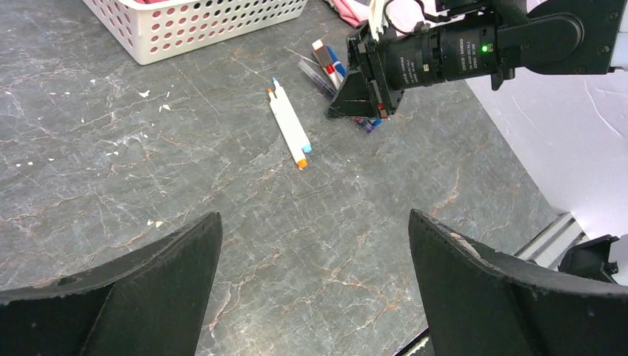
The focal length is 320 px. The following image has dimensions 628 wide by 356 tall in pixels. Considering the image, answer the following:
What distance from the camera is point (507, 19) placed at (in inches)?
10.43

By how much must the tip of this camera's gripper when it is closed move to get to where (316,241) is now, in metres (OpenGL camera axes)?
(-0.001, -0.048, -0.195)

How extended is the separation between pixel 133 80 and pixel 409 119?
0.385m

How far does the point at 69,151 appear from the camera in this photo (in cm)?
27.7

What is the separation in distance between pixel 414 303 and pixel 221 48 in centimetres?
38.9

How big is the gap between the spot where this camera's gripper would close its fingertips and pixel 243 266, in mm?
177

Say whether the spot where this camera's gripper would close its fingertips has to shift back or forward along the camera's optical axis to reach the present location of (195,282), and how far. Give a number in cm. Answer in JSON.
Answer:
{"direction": "back", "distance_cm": 3.5}

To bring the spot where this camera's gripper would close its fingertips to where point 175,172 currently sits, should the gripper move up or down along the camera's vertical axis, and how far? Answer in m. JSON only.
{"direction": "up", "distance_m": 0.025}

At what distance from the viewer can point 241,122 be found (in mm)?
370

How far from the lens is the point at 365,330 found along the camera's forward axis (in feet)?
1.064

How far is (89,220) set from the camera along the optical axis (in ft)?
0.857

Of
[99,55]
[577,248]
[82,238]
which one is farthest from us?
[577,248]

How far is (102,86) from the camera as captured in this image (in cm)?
31.6

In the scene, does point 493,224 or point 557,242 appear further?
point 557,242

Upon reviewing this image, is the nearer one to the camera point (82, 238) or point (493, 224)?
point (82, 238)

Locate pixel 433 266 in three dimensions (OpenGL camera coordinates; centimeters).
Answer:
(4.1, -3.2, -11.5)

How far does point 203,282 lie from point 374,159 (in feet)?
1.136

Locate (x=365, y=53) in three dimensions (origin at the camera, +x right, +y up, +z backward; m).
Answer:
(0.048, 0.130, -0.330)

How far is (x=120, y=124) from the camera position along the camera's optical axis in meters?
0.307

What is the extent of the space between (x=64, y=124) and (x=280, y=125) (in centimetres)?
21.0

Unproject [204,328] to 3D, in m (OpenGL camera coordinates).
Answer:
(-0.095, -0.124, -0.263)

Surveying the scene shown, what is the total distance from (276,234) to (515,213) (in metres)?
0.423

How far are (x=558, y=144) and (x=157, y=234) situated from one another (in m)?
0.676

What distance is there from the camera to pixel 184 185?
30.9 centimetres

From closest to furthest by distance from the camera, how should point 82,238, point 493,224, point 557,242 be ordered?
1. point 82,238
2. point 493,224
3. point 557,242

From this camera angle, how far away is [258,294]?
0.294 metres

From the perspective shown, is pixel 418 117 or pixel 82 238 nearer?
pixel 82 238
